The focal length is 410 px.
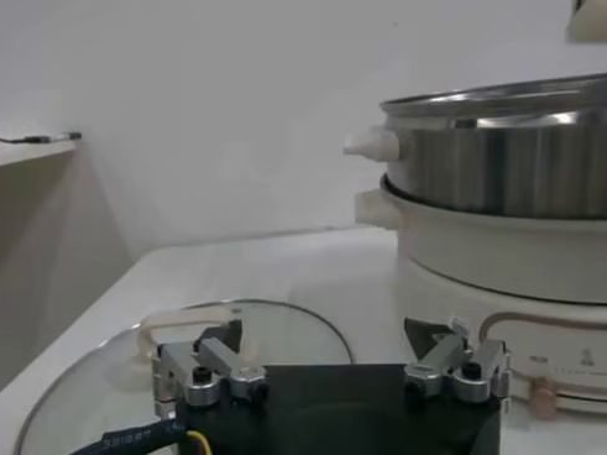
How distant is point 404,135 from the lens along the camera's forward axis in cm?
31.8

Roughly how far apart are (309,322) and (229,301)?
123 millimetres

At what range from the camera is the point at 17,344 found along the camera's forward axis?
0.829 m

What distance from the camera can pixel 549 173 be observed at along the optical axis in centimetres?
23.5

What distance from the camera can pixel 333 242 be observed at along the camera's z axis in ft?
2.210

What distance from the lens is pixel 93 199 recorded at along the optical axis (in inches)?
28.65

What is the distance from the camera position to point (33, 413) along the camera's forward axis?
1.132 feet

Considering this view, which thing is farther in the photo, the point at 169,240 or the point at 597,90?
the point at 169,240

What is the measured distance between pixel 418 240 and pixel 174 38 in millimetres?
528

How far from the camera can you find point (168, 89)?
66.6cm

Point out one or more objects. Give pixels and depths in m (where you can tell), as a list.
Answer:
- glass lid [90, 383]
- steamer [547, 166]: 0.234 m

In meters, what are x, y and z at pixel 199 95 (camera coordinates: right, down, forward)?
(-0.170, -0.216, 0.667)

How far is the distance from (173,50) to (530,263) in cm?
60.6

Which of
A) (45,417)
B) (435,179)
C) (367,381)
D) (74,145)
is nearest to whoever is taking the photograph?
(367,381)

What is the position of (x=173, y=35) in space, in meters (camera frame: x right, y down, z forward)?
(-0.205, -0.303, 0.639)

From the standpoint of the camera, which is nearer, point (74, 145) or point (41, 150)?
point (41, 150)

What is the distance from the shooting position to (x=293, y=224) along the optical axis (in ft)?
2.400

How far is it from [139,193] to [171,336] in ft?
1.431
